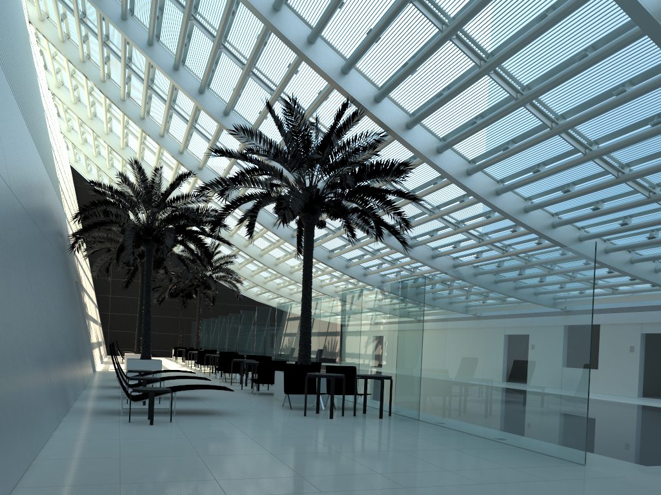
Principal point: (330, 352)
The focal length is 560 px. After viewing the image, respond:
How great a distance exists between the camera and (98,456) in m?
5.91

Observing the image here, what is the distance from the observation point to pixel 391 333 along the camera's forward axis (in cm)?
1148

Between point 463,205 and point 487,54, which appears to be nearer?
point 487,54

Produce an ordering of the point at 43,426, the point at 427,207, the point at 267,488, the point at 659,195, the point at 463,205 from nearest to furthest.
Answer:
the point at 267,488 → the point at 43,426 → the point at 659,195 → the point at 463,205 → the point at 427,207

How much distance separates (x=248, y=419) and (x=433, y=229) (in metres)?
11.9

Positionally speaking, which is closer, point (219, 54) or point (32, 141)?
point (32, 141)

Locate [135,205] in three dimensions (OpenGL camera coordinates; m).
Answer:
(-6.00, 4.50, -17.30)

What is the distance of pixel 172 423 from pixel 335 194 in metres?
6.64

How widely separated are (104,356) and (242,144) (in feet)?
70.6

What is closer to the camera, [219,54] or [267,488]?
[267,488]

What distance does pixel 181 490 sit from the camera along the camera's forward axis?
4.73 meters

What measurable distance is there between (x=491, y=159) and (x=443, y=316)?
210 inches

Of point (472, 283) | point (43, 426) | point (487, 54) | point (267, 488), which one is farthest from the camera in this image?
point (487, 54)

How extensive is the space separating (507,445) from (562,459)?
0.99 metres

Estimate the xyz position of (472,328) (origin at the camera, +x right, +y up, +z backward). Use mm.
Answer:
(2237, 373, -8847)

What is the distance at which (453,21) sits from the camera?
988 cm

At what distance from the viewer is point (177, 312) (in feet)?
136

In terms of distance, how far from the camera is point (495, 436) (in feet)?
27.0

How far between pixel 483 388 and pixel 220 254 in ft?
97.4

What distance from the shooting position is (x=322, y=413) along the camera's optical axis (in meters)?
10.7

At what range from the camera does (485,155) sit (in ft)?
44.3

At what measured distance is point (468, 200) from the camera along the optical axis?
50.2 ft

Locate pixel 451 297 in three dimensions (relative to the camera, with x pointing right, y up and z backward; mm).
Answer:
(2033, 919, -9451)
